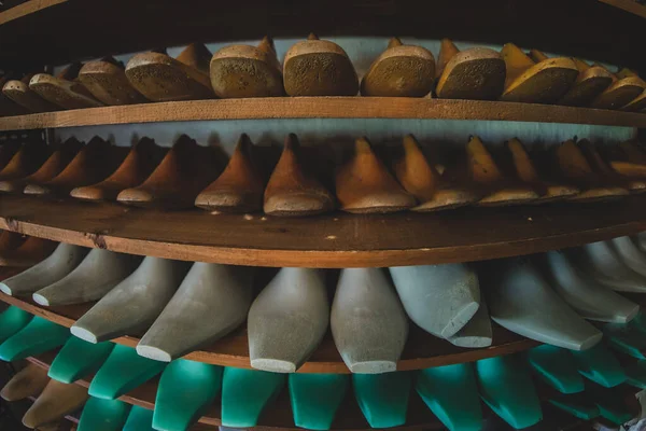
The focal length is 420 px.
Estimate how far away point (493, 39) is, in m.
0.862
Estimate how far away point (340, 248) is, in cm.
52.4
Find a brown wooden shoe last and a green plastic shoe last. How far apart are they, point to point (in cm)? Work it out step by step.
Brown wooden shoe last: pixel (177, 177), depth ≈ 68.5 cm
Green plastic shoe last: pixel (123, 373), depth ≈ 67.2 cm
Offset across the image ≈ 32.6 cm
Depth offset = 68.5 − 67.2 = 1.3 cm
Distance = √(offset across the image² + depth offset²) = √(32.6² + 1.3²) = 32.6 cm
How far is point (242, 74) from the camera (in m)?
0.527
